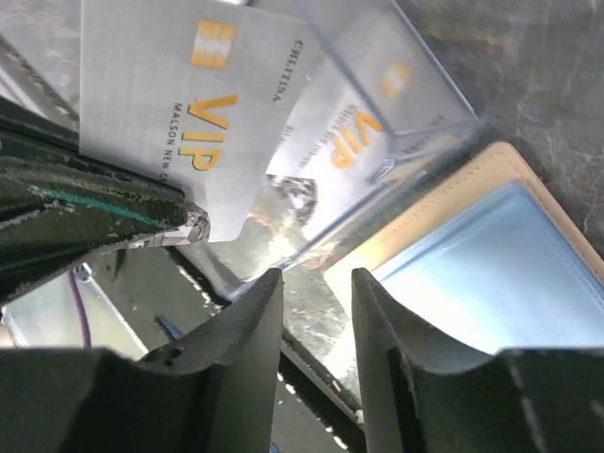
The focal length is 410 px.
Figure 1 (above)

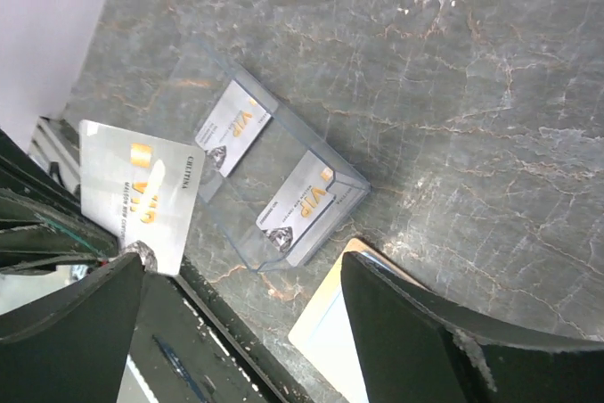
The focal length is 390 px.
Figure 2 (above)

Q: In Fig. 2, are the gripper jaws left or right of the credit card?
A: right
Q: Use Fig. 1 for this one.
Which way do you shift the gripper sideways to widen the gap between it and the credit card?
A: right
